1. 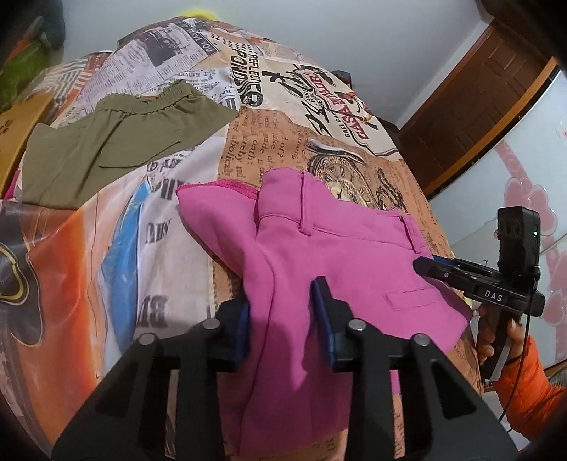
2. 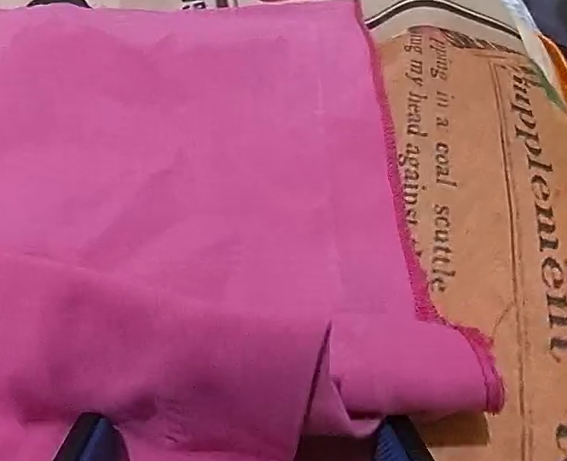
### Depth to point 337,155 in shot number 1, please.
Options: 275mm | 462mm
275mm

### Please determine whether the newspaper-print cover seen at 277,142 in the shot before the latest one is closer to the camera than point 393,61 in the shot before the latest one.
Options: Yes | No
Yes

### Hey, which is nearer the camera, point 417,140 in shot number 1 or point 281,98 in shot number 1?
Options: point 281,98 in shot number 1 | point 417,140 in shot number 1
point 281,98 in shot number 1

